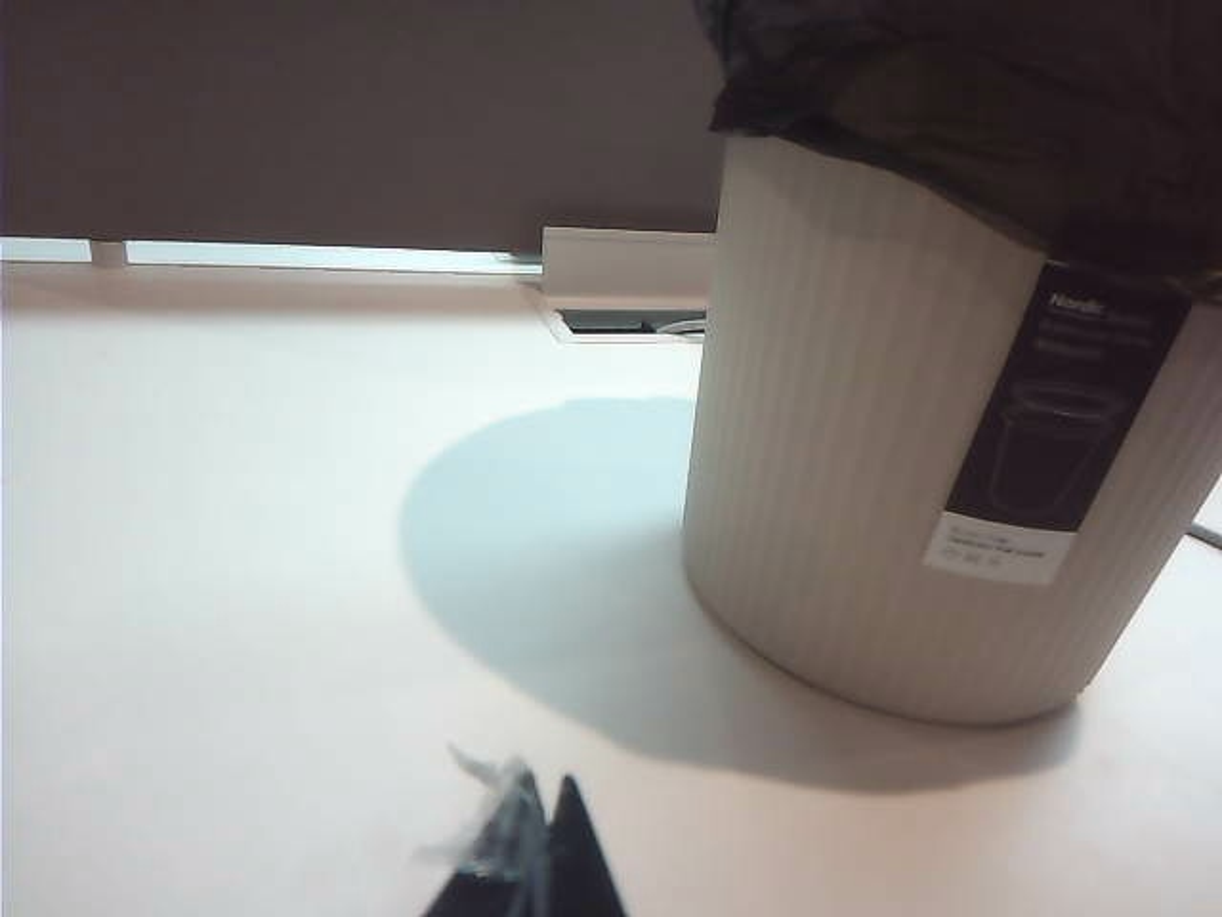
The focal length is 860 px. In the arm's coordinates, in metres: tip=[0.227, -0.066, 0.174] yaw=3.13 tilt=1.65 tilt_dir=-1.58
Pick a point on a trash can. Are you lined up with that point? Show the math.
Trash can: pixel (917, 459)
Where the gripper would land, going straight down: below the picture
Gap right in the picture: about 0.102 m
Gap up in the picture: about 0.176 m
Picture right, in the arm's axes = (cos(yaw), sin(yaw)) = (cos(3.13), sin(3.13)) = (-1.000, 0.012)
Picture up, in the arm's axes = (-sin(yaw), cos(yaw)) = (-0.012, -1.000)
Move = gap right * picture right + gap up * picture up = 0.102 * (-1.000, 0.012) + 0.176 * (-0.012, -1.000) = (-0.104, -0.175) m
Target = tip + move = (0.227, -0.066) + (-0.104, -0.175) = (0.123, -0.241) m
Distance to move = sqrt((-0.104)^2 + (-0.175)^2) = 0.204 m
Lined up (within 0.02 m)? 0.204 >= 0.02, so no
